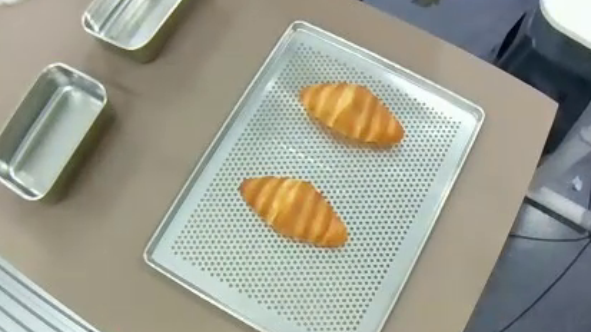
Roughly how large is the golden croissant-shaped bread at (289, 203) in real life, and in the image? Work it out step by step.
Actual size: about 12.1 cm
Edge pixels: (263, 177), (333, 247)
Size in the image = sqrt((333 - 263)^2 + (247 - 177)^2) = 99 px
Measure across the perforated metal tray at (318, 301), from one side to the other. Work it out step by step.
Actual size: about 30.9 cm
Edge pixels: (216, 136), (421, 248)
Size in the image = sqrt((421 - 216)^2 + (248 - 136)^2) = 234 px
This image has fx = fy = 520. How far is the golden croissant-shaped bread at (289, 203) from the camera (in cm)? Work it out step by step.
Distance = focal length * actual size / size in the image = 520 * 12.1 / 99 = 63.6 cm
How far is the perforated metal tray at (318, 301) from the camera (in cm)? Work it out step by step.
Distance = focal length * actual size / size in the image = 520 * 30.9 / 234 = 68.7 cm
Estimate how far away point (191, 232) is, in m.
0.663
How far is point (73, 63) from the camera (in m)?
0.738
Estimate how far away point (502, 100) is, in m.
0.700
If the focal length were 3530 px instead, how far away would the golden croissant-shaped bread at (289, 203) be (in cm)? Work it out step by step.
Distance = focal length * actual size / size in the image = 3530 * 12.1 / 99 = 431.4 cm
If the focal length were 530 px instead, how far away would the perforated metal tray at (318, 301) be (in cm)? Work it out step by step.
Distance = focal length * actual size / size in the image = 530 * 30.9 / 234 = 70.0 cm
